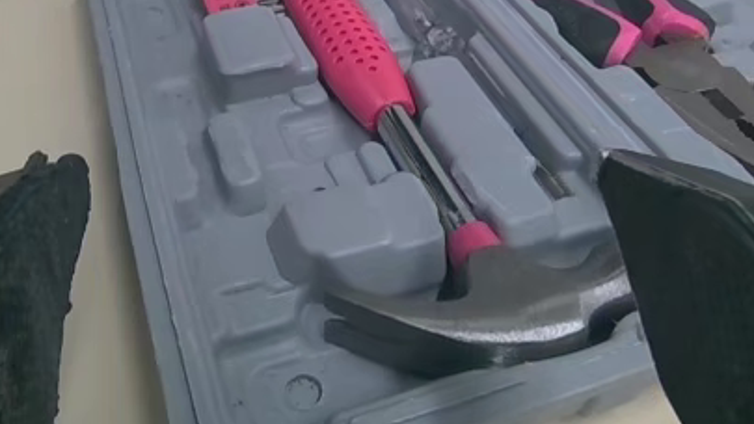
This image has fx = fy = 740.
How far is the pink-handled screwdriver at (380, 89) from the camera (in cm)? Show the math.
True size ≈ 1.8 cm
Edges: (347, 109), (403, 76)
Size in pixels = sqrt((403 - 347)^2 + (109 - 76)^2) = 65 px
Depth = focal length * true size / size in pixels = 740 * 1.8 / 65 = 20.5 cm
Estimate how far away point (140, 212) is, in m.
0.17
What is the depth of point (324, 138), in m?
0.20
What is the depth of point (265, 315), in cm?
15.1
